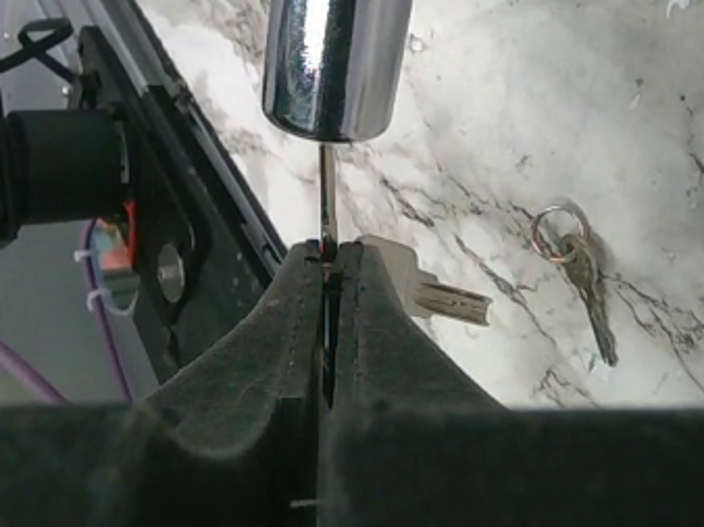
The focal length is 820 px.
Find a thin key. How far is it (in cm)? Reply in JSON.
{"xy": [582, 269], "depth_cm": 21.6}
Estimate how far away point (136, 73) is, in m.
0.463
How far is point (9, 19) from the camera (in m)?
0.684
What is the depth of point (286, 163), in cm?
33.7
